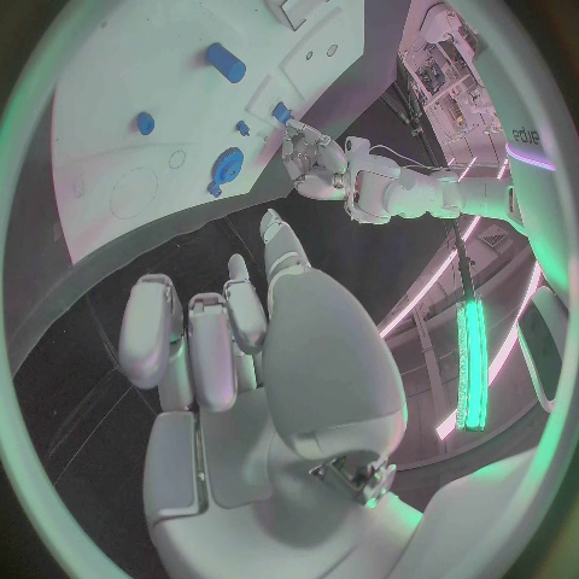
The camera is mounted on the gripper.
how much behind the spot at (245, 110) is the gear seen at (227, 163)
53 mm
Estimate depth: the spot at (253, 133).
227 mm
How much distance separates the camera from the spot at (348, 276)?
1134 mm
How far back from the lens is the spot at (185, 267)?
707 mm
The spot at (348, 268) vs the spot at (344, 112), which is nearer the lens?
the spot at (344, 112)
